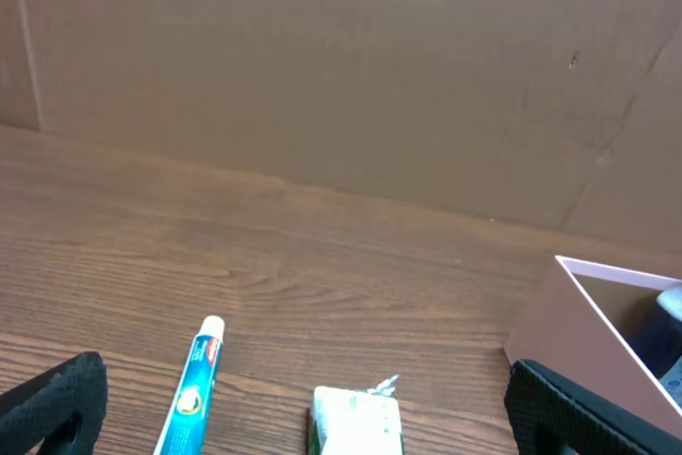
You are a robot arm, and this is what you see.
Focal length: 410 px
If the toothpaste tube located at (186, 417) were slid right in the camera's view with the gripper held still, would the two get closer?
yes
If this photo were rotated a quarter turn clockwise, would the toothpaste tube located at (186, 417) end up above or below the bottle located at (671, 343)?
above
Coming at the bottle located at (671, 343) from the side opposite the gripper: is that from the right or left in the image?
right
